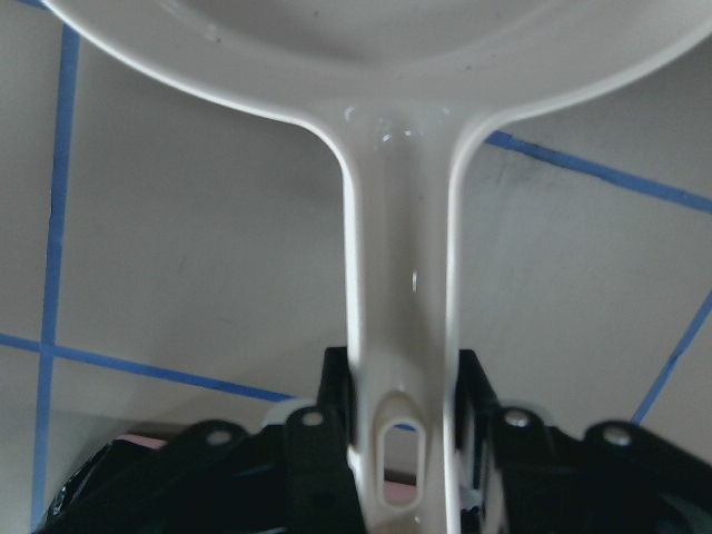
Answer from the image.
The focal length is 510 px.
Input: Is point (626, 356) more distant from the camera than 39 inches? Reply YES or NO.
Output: NO
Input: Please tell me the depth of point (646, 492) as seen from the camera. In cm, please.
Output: approx. 9.2 centimeters
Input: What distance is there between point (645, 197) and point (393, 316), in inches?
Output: approx. 11.6 inches
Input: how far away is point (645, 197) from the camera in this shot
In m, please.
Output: approx. 0.363 meters
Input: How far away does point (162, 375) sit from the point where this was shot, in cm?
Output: approx. 37.4 centimeters
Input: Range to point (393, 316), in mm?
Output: approx. 148 millimeters
